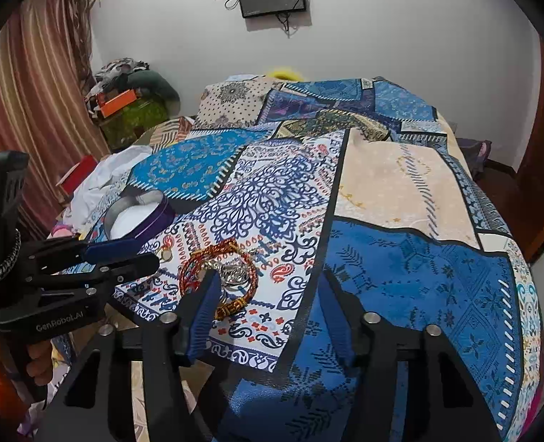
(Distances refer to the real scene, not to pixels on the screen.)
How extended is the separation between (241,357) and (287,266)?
73 mm

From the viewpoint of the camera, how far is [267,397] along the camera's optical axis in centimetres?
7.5

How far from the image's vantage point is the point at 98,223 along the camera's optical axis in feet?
0.934

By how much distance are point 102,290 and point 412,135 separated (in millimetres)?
604

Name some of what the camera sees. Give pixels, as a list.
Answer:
- red beaded bracelets (252, 275)

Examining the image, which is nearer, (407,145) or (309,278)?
(309,278)

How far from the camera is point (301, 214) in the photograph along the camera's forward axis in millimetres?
185

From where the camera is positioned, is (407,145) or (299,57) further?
(299,57)

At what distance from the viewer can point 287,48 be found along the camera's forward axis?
3.575 feet

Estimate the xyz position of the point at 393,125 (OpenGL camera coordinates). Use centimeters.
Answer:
(31.2, 24.2, -46.0)

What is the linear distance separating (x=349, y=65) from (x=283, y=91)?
2.816 ft

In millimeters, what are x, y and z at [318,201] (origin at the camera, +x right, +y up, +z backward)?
(43, 18, -203)

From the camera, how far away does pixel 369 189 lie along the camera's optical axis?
216mm

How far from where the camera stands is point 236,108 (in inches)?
22.87

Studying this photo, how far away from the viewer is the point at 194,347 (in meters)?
0.065

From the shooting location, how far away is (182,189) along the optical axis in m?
0.317

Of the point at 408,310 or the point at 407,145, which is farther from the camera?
the point at 407,145
